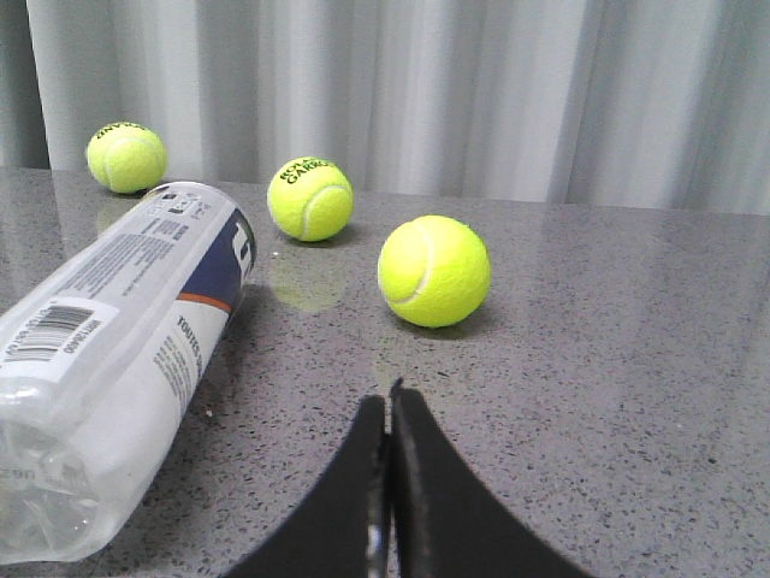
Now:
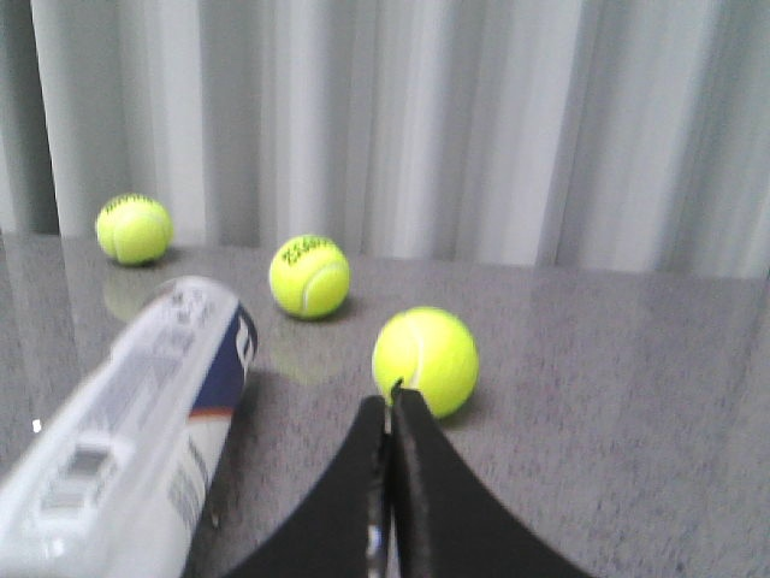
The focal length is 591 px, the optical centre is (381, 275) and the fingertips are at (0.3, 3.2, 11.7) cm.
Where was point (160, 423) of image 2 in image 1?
[147, 294]
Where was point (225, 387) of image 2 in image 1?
[220, 278]
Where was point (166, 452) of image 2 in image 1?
[153, 319]
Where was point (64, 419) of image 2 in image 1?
[42, 287]
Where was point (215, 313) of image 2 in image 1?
[211, 210]
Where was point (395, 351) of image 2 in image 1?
[402, 255]
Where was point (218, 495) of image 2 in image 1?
[211, 392]
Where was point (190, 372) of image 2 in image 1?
[182, 255]
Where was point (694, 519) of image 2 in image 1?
[725, 418]
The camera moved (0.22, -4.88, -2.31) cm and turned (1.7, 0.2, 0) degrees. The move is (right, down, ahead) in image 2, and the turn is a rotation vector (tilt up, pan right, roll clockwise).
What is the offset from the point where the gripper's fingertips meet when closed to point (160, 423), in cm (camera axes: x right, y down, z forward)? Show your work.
In image 1: (147, 294)
Lens distortion: small
Without the rotation = (147, 294) rotated by (-1.7, -0.2, 0) degrees = (144, 312)
Disparity in y = 312 - 423 = -111 px
Pixels from centre = 312 - 275 = 37 px
Depth = (focal length · move down - pixels from centre · move ahead) / disparity = (591 · (-4.88) - 37 · (-2.31)) / (-111) = (-2884.08 - (-85.47)) / (-111) = -2798.61 / (-111) = 25.2 cm
Right of the camera = (x - centre x) · depth / focal length = (160 - 381) · 25.2 / 591 = -9.4 cm
Down from the camera = (y - centre y) · depth / focal length = (423 - 275) · 25.2 / 591 = 6.3 cm
From the fingertips = (right, down, depth) - fingertips = (-9.4, 6.3, 25.2) - (0.3, 3.2, 11.7) = (-9.7, 3.1, 13.5) cm
If I closed now, would that point be between the fingertips? no
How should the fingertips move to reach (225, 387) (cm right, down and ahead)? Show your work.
In image 1: (220, 278)
Lens distortion: small
Without the rotation = (220, 278) rotated by (-1.7, -0.2, 0) degrees = (218, 296)
Disparity in y = 296 - 387 = -91 px
Pixels from centre = 296 - 275 = 21 px
Depth = (focal length · move down - pixels from centre · move ahead) / disparity = (591 · (-4.88) - 21 · (-2.31)) / (-91) = (-2884.08 - (-48.51)) / (-91) = -2835.57 / (-91) = 31.2 cm
Right of the camera = (x - centre x) · depth / focal length = (225 - 381) · 31.2 / 591 = -8.2 cm
Down from the camera = (y - centre y) · depth / focal length = (387 - 275) · 31.2 / 591 = 5.9 cm
From the fingertips = (right, down, depth) - fingertips = (-8.2, 5.9, 31.2) - (0.3, 3.2, 11.7) = (-8.5, 2.7, 19.5) cm
If I closed now, would that point be between the fingertips? no
